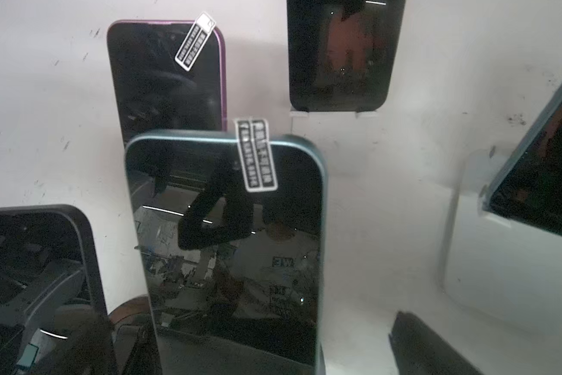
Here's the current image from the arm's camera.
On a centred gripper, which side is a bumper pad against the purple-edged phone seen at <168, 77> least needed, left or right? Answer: right
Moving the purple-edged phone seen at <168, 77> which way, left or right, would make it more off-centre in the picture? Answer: left
